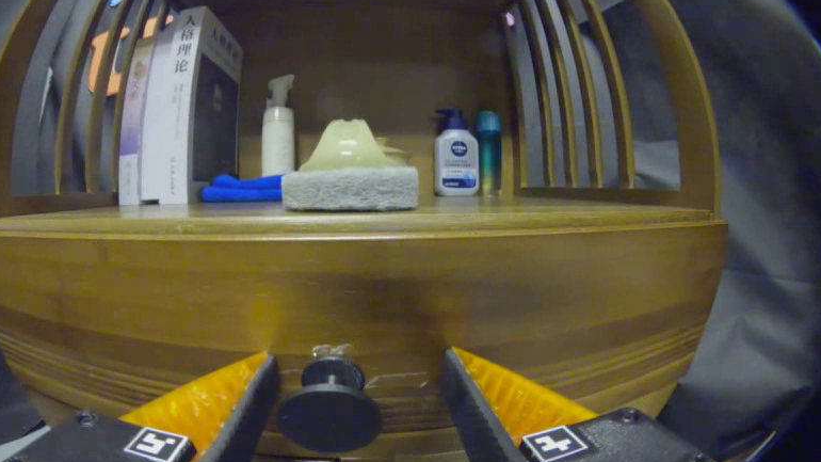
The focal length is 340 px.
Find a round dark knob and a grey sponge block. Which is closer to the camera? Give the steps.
Round dark knob: at (326, 412), depth ≈ 9.8 cm
Grey sponge block: at (340, 188), depth ≈ 16.7 cm
Comparison: 9.8 < 16.7
Closer to the camera: round dark knob
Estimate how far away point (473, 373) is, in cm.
12.1
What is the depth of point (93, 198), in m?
0.28
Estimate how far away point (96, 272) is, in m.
0.13
